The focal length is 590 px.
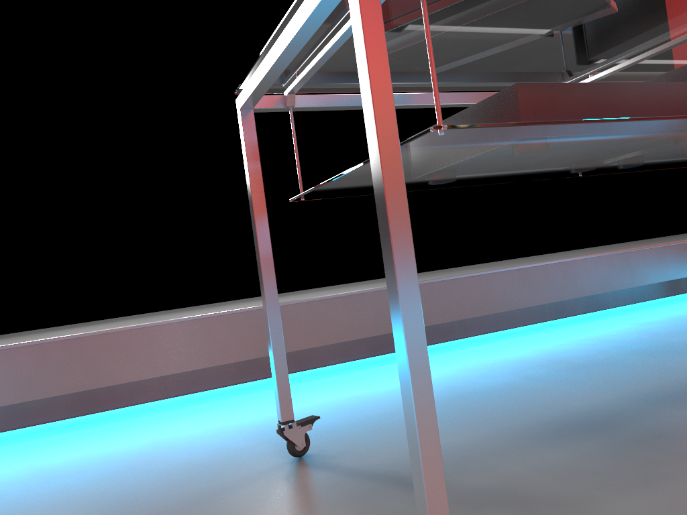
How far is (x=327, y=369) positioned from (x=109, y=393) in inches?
27.0

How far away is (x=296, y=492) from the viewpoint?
3.06 ft

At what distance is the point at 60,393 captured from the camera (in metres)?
1.57

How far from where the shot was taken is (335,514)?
0.83 meters

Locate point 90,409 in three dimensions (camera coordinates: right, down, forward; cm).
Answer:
(-76, 45, 178)

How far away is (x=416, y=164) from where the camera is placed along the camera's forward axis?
87 centimetres

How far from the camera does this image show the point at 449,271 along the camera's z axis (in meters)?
2.55

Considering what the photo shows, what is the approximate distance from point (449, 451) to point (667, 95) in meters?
0.70

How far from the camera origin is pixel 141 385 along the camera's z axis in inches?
72.3

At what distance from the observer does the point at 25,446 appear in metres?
1.48

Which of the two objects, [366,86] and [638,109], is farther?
[638,109]

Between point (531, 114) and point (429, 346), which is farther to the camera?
point (429, 346)

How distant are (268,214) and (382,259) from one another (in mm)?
588

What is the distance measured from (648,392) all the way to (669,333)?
0.71 meters

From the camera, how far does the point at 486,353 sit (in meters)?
1.90

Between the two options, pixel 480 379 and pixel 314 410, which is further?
pixel 480 379

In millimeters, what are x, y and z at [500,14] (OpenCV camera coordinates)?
(234, -364, 890)

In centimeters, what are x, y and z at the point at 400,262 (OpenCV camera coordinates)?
(6, 1, 60)

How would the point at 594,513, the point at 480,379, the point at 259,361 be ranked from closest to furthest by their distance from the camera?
the point at 594,513 → the point at 480,379 → the point at 259,361

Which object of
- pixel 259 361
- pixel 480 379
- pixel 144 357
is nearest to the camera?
pixel 480 379

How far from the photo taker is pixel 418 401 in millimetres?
596

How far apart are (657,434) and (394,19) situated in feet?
2.56

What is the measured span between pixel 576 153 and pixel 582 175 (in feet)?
1.42
